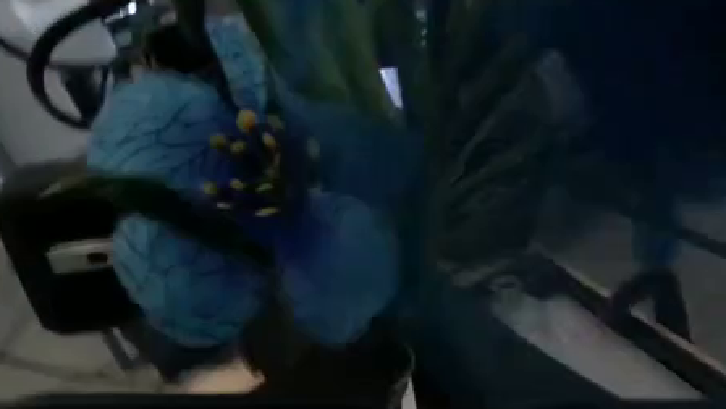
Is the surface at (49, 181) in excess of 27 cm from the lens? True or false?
False
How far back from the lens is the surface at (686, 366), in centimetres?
Approximately 51.0 cm
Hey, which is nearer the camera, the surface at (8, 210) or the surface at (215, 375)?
The surface at (8, 210)
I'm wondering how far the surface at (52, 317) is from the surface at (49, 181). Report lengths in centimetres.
Approximately 5.0 cm
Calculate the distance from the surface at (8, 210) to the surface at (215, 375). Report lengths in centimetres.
Approximately 68.3 cm
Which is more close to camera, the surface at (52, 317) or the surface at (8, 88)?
The surface at (52, 317)
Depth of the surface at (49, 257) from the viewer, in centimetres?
Approximately 16.8 cm
